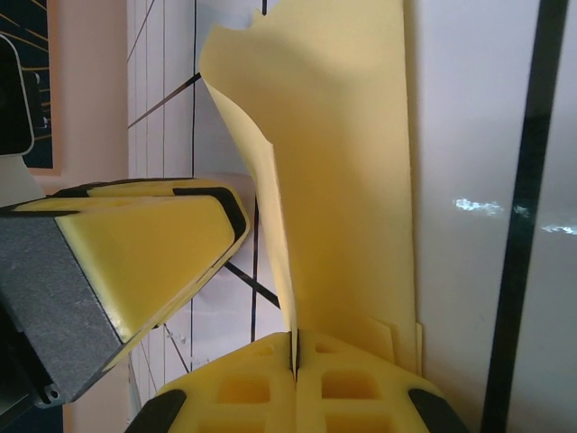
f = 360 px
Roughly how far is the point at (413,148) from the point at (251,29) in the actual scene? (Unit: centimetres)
My estimate is 8.9 centimetres.
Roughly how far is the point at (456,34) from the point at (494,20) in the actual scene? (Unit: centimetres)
My estimate is 0.7 centimetres.
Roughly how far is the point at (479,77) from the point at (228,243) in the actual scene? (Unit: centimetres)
My estimate is 7.0 centimetres.
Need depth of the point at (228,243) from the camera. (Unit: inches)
Somewhere near 3.9 inches.
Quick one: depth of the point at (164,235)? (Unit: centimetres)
Somewhere near 9.0 centimetres.
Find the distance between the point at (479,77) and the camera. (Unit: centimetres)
That's 6.1 centimetres.
